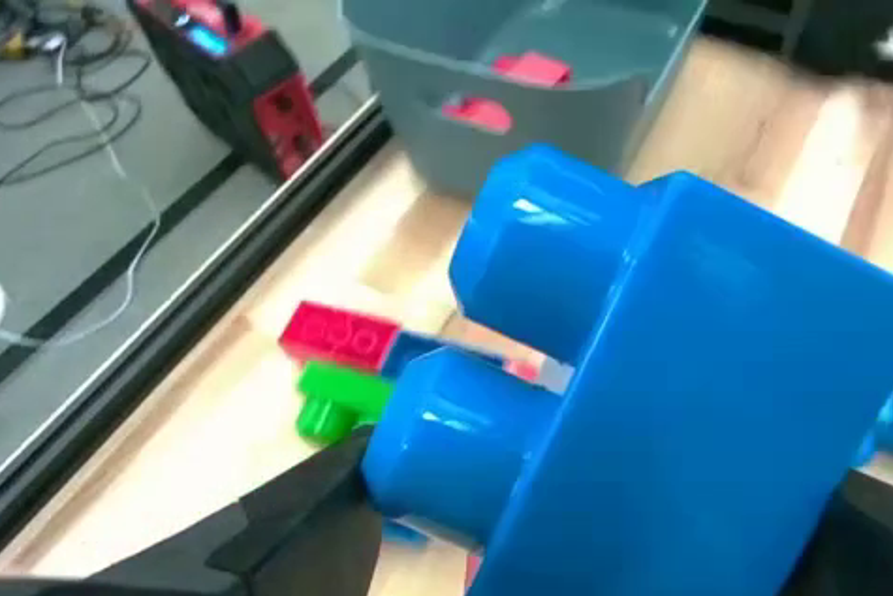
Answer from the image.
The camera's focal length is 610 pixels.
Which way, right or left, must a person slide the chunky blue brick at (408, 341) in this image to put it in line with the gripper?
right
What is the camera-frame offset (left/right, up/down, forward/back) of the blue block at (638, 487) relative to the chunky blue brick at (408, 341)?
right: 7.1cm, down: 2.0cm, back: 26.2cm
